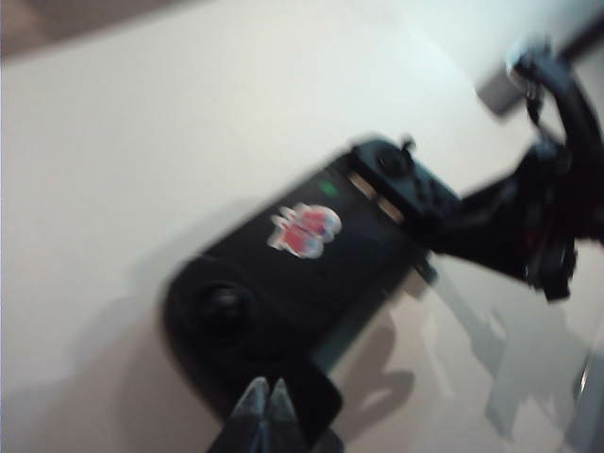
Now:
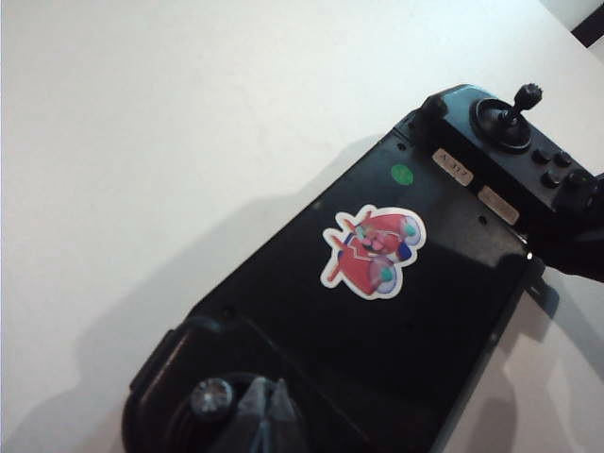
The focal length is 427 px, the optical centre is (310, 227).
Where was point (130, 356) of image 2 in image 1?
[157, 282]
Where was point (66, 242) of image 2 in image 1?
[120, 217]
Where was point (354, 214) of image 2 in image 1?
[292, 208]
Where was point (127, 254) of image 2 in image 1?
[155, 226]
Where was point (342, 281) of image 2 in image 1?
[284, 246]
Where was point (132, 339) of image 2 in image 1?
[158, 273]
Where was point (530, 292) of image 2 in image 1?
[417, 269]
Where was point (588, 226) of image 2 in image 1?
[444, 223]
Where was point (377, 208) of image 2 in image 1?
[309, 206]
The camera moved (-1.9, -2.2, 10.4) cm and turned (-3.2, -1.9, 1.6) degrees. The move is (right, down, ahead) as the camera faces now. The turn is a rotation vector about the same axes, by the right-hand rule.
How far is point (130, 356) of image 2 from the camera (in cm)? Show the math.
Same point in image 1: (157, 282)
Lens distortion: small
With the camera's turn undone = (157, 282) rotated by (3.2, 1.9, -1.6) degrees = (175, 261)
Shift in y = 261 - 356 = -95 px
Pixels from centre = 261 - 227 = 34 px
Depth = (focal length * move down - pixels from centre * move ahead) / shift = (427 * (-2.2) - 34 * 10.4) / (-95) = (-939.4 - 353.6) / (-95) = -1293 / (-95) = 13.6 cm
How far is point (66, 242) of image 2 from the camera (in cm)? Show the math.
Same point in image 1: (120, 217)
Lens distortion: small
With the camera's turn undone = (120, 217) rotated by (3.2, 1.9, -1.6) degrees = (136, 198)
Shift in x = 136 - 66 = 70 px
Pixels from centre = 136 - 310 = -174 px
Depth = (focal length * move right - pixels from centre * move ahead) / shift = (427 * (-1.9) - (-174) * 10.4) / 70 = (-811.3 - (-1809.6)) / 70 = 998.3 / 70 = 14.3 cm
